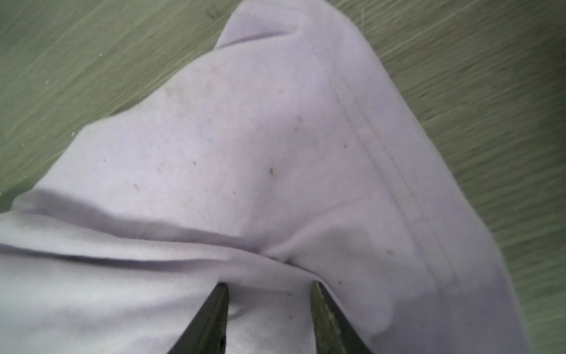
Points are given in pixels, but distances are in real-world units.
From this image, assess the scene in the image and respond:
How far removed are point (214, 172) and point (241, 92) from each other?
0.125 feet

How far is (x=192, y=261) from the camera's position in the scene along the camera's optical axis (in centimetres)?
9.9

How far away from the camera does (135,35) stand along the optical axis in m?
0.125

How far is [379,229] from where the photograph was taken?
8.7 centimetres

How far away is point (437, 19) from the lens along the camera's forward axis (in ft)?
0.280

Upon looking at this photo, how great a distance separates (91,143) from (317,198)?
12.2 cm

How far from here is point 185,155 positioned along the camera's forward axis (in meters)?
0.098

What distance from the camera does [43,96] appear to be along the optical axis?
14.5cm

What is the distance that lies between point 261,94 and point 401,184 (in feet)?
0.241

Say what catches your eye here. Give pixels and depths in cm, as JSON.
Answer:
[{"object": "stitched hem", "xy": [382, 147], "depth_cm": 8.8}]

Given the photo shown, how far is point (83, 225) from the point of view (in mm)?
106

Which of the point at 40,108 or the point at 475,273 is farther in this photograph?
the point at 40,108

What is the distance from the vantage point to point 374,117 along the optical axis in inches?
3.49

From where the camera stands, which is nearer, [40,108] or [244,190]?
[244,190]

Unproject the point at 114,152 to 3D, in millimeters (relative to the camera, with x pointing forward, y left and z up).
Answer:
(104, 82, 13)

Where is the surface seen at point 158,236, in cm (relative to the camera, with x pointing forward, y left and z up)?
(10.3, 5.9, -2.8)

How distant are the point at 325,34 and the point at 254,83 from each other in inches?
1.50
